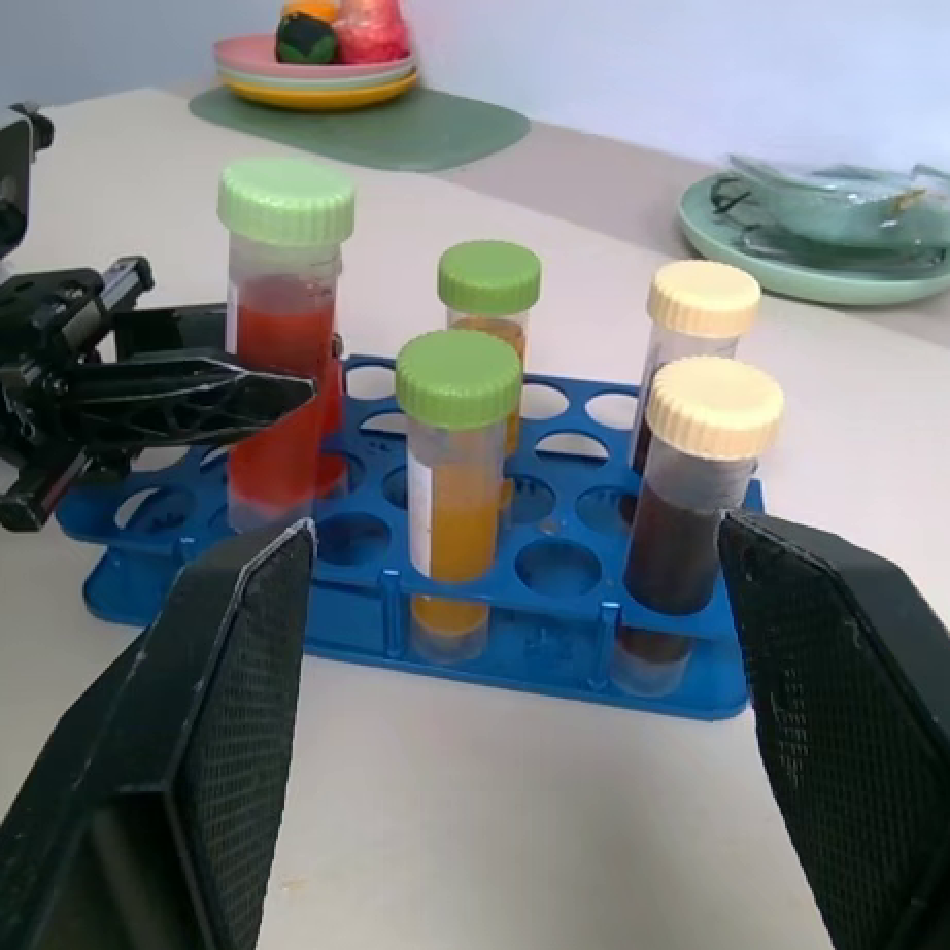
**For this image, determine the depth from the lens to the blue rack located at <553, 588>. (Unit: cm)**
The depth is 26.9 cm.

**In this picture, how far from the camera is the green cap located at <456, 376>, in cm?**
Close to 22.0 cm.

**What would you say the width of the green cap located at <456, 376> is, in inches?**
Around 1.3 in, I'd say.

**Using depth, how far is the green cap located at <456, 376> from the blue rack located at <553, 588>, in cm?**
Roughly 8.6 cm.

